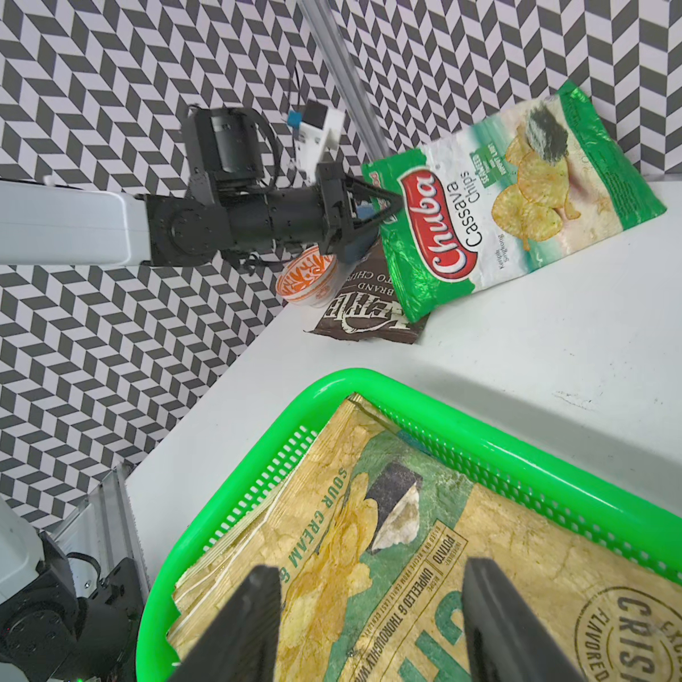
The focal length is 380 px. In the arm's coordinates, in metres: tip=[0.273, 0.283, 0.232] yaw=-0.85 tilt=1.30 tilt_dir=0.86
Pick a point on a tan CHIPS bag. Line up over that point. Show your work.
Tan CHIPS bag: at (373, 524)
Spot straight below the gripper: below the picture
Gap right in the picture ≈ -0.049 m
Gap up in the picture ≈ 0.074 m
Picture right, in the arm's axes = (cos(yaw), sin(yaw)) = (cos(-0.85), sin(-0.85)) = (0.660, -0.751)
Picture up, in the arm's axes = (-sin(yaw), cos(yaw)) = (0.751, 0.660)
Move = gap right × picture right + gap up × picture up = -0.049 × (0.660, -0.751) + 0.074 × (0.751, 0.660) = (0.023, 0.086) m
Goal = tip + move = (0.273, 0.283) + (0.023, 0.086) = (0.296, 0.369) m
Length of the move = √(0.023² + 0.086²) = 0.089 m
Lined up before the move (within 0.02 m)? 0.089 ≥ 0.02, so no
